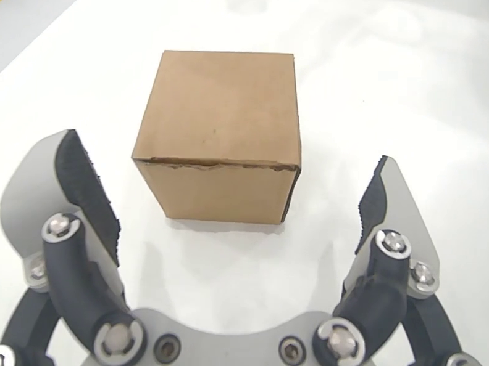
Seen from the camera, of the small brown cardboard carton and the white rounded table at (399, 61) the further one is the white rounded table.
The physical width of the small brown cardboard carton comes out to 8.1 cm.
